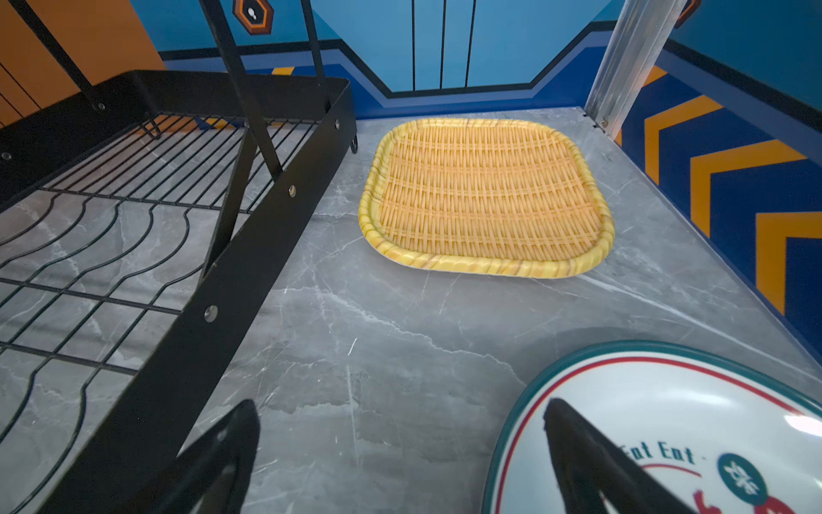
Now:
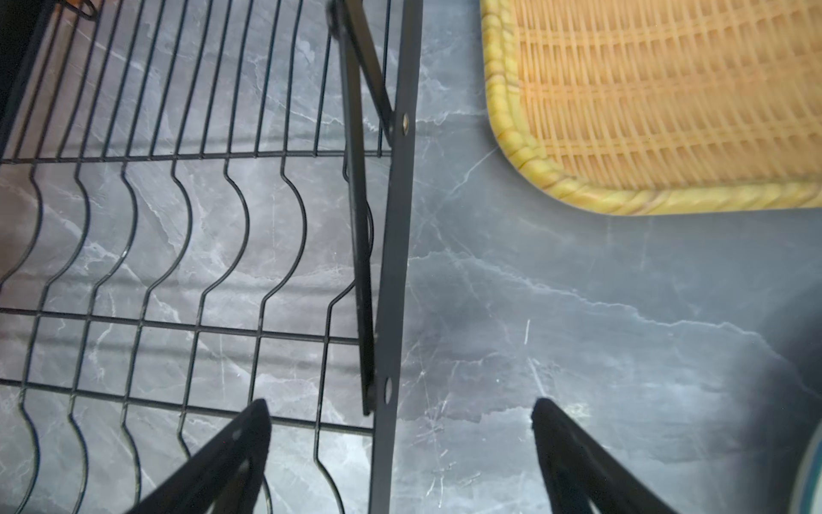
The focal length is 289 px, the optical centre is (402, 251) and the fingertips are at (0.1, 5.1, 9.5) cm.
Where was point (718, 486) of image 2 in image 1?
[468, 487]
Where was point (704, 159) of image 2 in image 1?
[473, 247]
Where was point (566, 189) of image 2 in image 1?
[385, 248]
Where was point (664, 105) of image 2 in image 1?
[463, 223]
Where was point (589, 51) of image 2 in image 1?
[429, 194]
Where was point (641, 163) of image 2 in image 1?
[439, 245]
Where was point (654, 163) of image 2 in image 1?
[446, 246]
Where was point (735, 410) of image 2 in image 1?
[488, 420]
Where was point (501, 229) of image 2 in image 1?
[356, 279]
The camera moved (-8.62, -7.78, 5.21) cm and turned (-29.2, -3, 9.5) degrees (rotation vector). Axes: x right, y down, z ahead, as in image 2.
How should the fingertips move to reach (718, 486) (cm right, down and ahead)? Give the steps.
Match in image 1: (468, 487)
Lens distortion: small
Without the rotation = (468, 487) rotated by (29.2, 3, -9.5) degrees = (489, 293)
Parallax in x = 489 - 718 = -229 px
Pixels from centre = 489 - 402 = 87 px
Depth = (focal length * move right - pixels from centre * move ahead) / parallax = (289 * (-8.62) - 87 * 5.21) / (-229) = (-2491.18 - 453.27) / (-229) = -2944.45 / (-229) = 12.9 cm
Right of the camera ~ 14.1 cm
Down from the camera ~ 9.8 cm
Offset = (right, down, depth) - fingertips = (14.1, 9.8, 12.9) - (0.1, 5.1, 9.5) = (14.0, 4.7, 3.4) cm
If I closed now, would that point be between the fingertips? no
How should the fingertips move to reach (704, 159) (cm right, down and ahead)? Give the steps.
Match in image 1: (473, 247)
Lens distortion: small
Without the rotation = (473, 247) rotated by (29.2, 3, -9.5) degrees = (487, 67)
Parallax in x = 487 - 704 = -217 px
Pixels from centre = 487 - 402 = 85 px
Depth = (focal length * move right - pixels from centre * move ahead) / parallax = (289 * (-8.62) - 85 * 5.21) / (-217) = (-2491.18 - 442.85) / (-217) = -2934.03 / (-217) = 13.5 cm
Right of the camera ~ 14.2 cm
Down from the camera ~ -4.0 cm
Offset = (right, down, depth) - fingertips = (14.2, -4.0, 13.5) - (0.1, 5.1, 9.5) = (14.1, -9.1, 4.0) cm
If I closed now, would that point be between the fingertips? no
